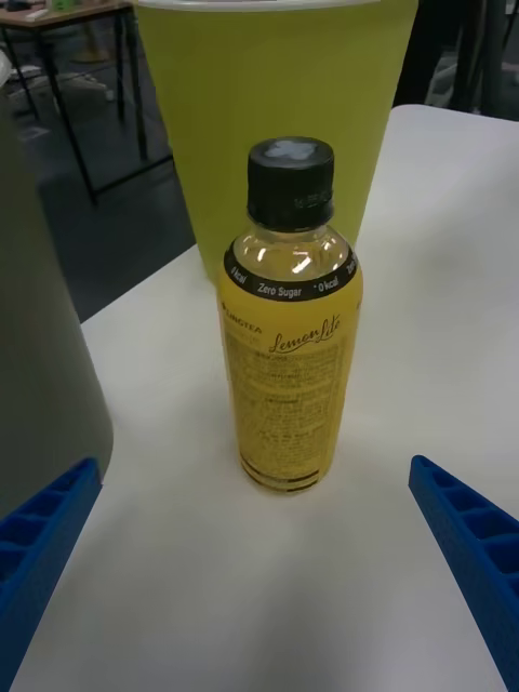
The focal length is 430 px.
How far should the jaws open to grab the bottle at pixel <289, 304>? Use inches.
2.3 inches
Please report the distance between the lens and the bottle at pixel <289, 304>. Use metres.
0.157 metres
